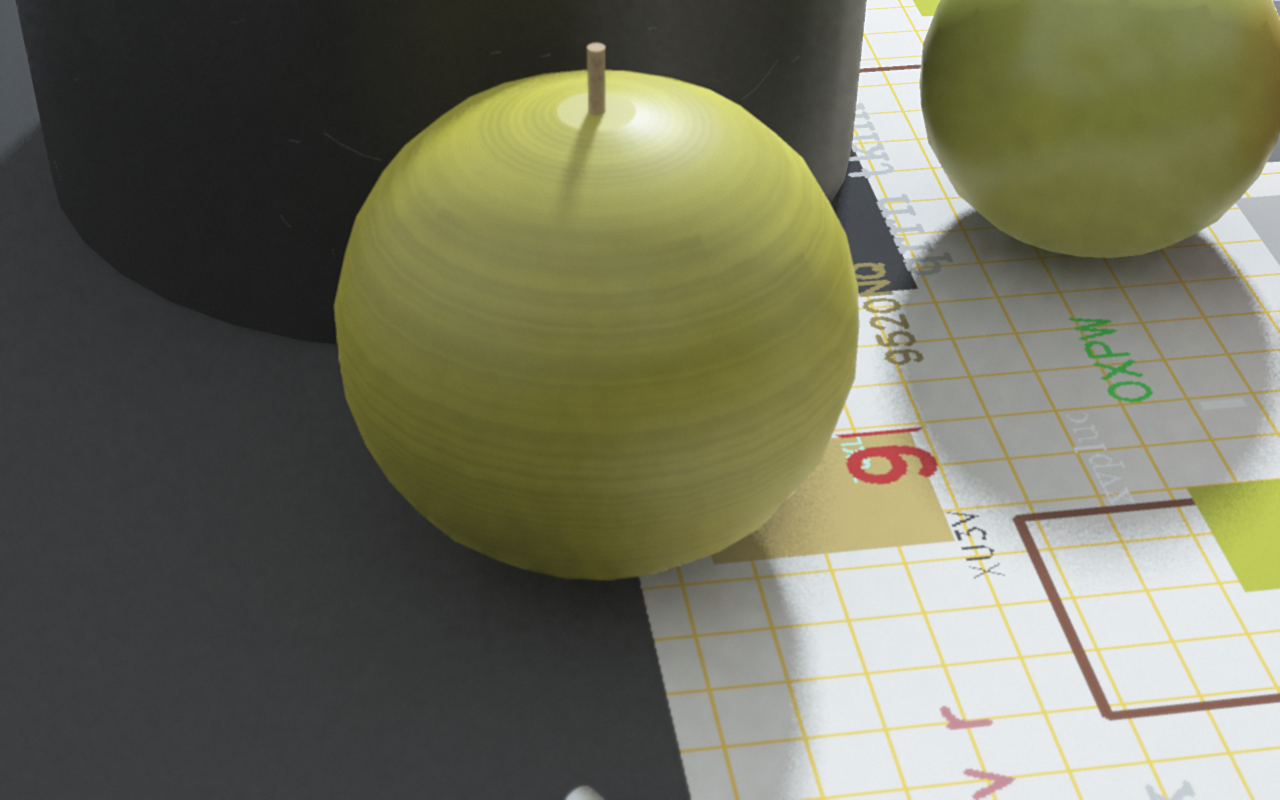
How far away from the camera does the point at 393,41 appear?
0.364 metres

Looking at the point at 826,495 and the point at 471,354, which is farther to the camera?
the point at 826,495

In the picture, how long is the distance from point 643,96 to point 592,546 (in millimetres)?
66

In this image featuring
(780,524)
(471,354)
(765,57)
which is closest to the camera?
(471,354)

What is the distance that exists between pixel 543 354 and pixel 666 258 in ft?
0.070

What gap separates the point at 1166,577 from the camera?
0.353 meters

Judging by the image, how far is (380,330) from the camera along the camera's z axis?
0.318 meters

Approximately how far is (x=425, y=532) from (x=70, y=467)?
63mm

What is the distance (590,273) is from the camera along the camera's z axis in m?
0.305

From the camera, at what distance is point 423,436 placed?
31.7 cm

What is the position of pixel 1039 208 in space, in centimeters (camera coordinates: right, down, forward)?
(7.1, -3.4, 40.2)

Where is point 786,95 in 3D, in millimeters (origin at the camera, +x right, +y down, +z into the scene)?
(26, -55, 405)

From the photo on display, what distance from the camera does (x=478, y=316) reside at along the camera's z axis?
30.7 cm

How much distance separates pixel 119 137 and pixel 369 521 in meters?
0.089

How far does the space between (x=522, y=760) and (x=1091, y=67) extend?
15.9 cm

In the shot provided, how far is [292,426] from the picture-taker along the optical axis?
15.11 inches

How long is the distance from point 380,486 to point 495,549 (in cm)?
4.7

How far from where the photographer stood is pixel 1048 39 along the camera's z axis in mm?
389

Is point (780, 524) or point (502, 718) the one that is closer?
point (502, 718)

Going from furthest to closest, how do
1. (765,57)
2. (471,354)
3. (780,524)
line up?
(765,57), (780,524), (471,354)

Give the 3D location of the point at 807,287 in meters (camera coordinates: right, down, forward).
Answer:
(0.024, -0.016, 0.319)

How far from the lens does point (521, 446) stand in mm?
310
